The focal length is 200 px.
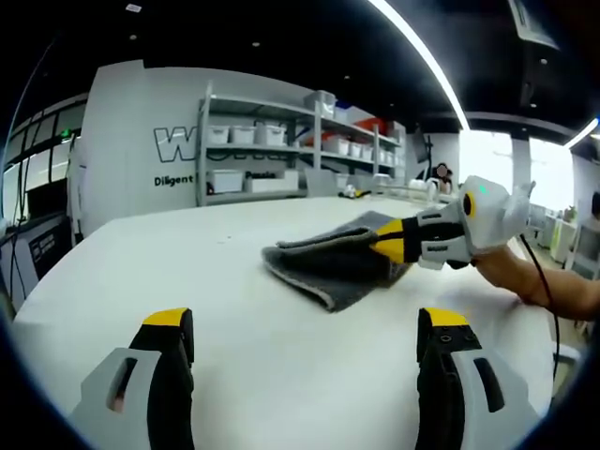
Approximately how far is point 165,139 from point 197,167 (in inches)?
23.88

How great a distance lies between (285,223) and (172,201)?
2.269 metres

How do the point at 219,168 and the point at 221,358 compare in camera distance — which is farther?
the point at 219,168

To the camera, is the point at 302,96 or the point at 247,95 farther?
the point at 302,96

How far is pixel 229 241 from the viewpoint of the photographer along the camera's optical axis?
41.5 cm

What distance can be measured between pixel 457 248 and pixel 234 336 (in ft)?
0.814

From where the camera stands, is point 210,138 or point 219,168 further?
point 219,168

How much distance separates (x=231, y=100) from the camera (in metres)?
1.833

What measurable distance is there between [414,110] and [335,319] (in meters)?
5.552

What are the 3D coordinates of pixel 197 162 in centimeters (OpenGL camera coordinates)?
(-137.7, 79.5, -221.6)

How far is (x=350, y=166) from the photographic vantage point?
3975 millimetres

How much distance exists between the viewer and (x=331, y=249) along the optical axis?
0.256m

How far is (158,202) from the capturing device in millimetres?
2020

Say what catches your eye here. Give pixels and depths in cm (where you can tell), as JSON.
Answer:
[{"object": "grey back wall", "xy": [122, 150]}, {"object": "grey towel", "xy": [342, 262], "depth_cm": 25.4}, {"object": "white tabletop", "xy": [187, 272], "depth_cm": 26.3}, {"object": "shelving rack", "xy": [273, 150]}]

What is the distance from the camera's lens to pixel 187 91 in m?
1.888

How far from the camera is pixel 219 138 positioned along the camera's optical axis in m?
1.951

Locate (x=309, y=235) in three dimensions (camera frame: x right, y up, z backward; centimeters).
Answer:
(1.3, -2.7, -46.9)

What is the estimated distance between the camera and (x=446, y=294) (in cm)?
20.1
